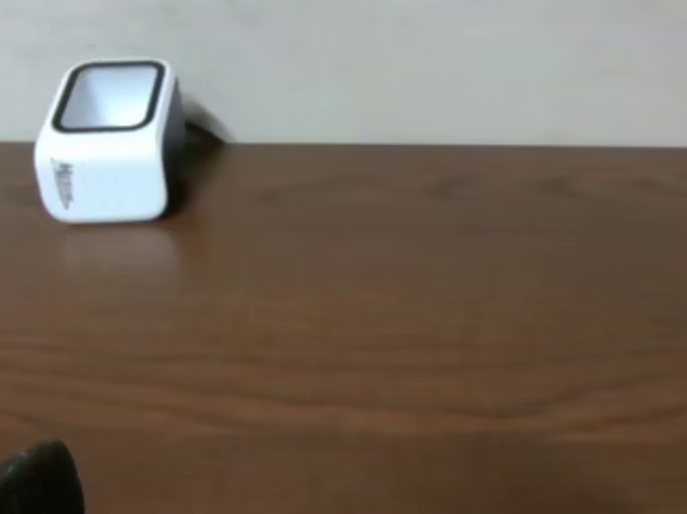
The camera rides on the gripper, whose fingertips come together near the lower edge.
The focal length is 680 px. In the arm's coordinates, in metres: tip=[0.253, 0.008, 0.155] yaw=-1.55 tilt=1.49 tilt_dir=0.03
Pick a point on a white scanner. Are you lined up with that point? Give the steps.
White scanner: at (110, 141)
Going straight down, the gripper lands: below the image
Offset right in the image ≈ -0.204 m
Offset up in the image ≈ 0.355 m
Image right, in the arm's axes = (cos(yaw), sin(yaw)) = (cos(-1.55), sin(-1.55)) = (0.021, -1.000)
Image up, in the arm's axes = (-sin(yaw), cos(yaw)) = (1.000, 0.021)
Move = offset right × image right + offset up × image up = -0.204 × (0.021, -1.000) + 0.355 × (1.000, 0.021) = (0.351, 0.211) m
New position = tip + move = (0.253, 0.008) + (0.351, 0.211) = (0.604, 0.219) m
Length of the move = √(0.351² + 0.211²) = 0.410 m
Lined up (within 0.02 m)? 0.410 ≥ 0.02, so no
